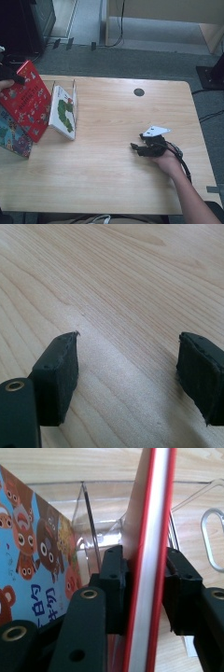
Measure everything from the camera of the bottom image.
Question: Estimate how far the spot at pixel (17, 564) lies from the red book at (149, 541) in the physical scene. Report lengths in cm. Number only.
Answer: 9.7

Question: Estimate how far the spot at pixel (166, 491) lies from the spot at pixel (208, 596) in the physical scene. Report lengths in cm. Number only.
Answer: 4.5

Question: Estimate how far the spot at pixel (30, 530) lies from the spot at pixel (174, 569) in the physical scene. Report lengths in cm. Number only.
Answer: 12.2

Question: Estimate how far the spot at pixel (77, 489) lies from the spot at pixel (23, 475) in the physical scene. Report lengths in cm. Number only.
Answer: 15.3

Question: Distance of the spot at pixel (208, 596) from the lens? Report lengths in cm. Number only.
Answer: 7.1

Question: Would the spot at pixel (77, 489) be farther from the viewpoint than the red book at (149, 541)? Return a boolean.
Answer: True

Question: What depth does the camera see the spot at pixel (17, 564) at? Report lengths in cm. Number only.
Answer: 13.6

